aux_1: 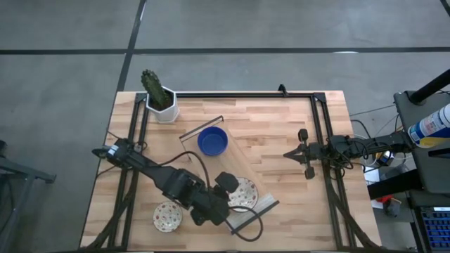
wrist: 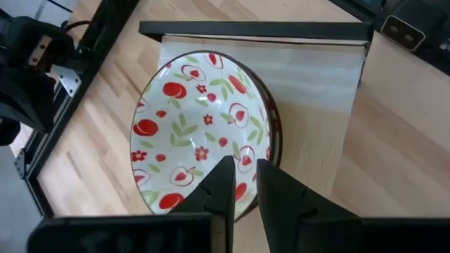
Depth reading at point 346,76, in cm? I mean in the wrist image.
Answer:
Looks like 17.8 cm.
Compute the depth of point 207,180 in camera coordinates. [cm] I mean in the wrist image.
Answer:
About 7.8 cm from the camera.
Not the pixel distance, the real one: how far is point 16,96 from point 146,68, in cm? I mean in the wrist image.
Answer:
It's about 22.5 cm.
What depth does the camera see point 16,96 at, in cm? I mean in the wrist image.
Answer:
28.1 cm, roughly.
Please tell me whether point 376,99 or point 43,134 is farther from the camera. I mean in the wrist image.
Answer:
Looks like point 43,134.
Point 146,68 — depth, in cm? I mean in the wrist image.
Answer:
46.9 cm.
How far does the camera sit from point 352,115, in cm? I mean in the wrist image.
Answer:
Roughly 30.7 cm.
